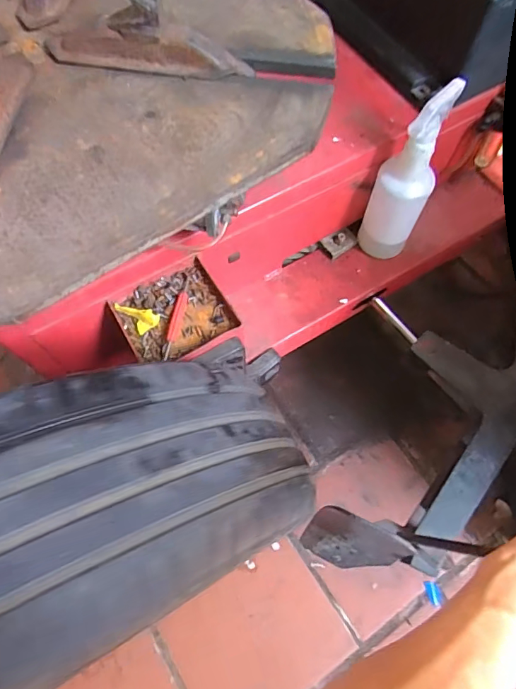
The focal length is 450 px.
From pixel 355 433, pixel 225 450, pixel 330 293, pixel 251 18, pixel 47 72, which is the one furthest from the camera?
pixel 355 433

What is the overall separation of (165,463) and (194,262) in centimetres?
34.0

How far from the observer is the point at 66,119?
17.76 inches

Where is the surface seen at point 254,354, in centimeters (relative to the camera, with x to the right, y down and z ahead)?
(-0.6, 1.6, 74.7)

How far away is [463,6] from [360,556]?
82.3 cm

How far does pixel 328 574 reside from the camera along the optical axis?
899 millimetres

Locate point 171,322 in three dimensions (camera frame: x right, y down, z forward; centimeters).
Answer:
(-11.6, -2.9, 60.9)

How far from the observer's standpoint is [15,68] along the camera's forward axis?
0.47 metres

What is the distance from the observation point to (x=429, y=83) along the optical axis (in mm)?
702

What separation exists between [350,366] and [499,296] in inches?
16.47

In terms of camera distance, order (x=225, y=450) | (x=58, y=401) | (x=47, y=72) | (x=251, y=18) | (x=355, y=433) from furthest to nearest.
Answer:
(x=355, y=433) > (x=251, y=18) > (x=47, y=72) > (x=225, y=450) > (x=58, y=401)

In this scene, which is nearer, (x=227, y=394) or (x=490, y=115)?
(x=227, y=394)

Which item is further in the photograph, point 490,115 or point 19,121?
point 490,115

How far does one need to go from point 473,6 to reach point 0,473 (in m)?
0.79

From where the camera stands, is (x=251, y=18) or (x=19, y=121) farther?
(x=251, y=18)

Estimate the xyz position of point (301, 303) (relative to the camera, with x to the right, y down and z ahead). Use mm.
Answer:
(76, -71, 790)

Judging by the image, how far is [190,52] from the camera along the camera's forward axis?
1.529 ft

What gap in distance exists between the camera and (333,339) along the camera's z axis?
1.05m

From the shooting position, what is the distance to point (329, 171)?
670 millimetres

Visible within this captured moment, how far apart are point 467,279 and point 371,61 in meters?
0.63

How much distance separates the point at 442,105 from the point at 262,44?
0.25 m

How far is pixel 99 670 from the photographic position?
843 mm

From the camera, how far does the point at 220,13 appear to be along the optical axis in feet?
1.74
